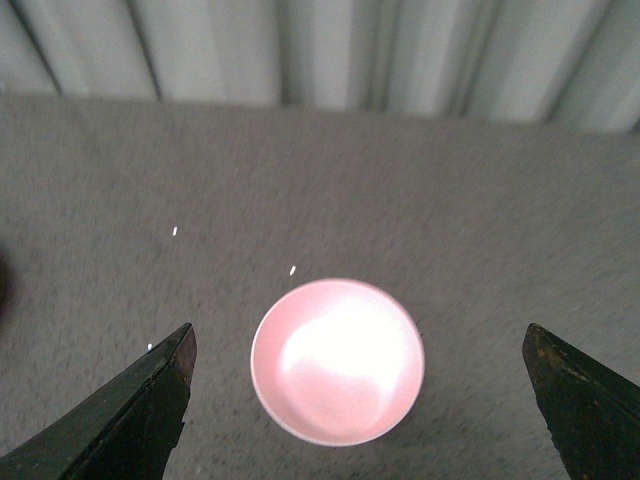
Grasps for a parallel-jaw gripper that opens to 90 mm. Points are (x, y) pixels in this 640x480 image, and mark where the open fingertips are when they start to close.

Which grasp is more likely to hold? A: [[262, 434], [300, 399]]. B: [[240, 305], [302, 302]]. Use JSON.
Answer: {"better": "A", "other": "finger_hits_object"}

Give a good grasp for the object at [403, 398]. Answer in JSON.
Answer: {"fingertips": [[228, 374], [304, 367]]}

